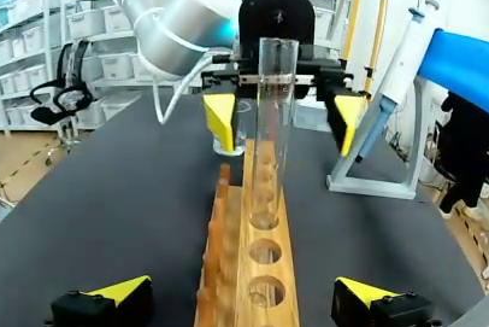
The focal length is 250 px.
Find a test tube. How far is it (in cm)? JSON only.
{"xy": [278, 53], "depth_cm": 12.0}
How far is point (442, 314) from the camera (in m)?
0.20
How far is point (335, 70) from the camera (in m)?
0.19
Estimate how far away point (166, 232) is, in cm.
28.0
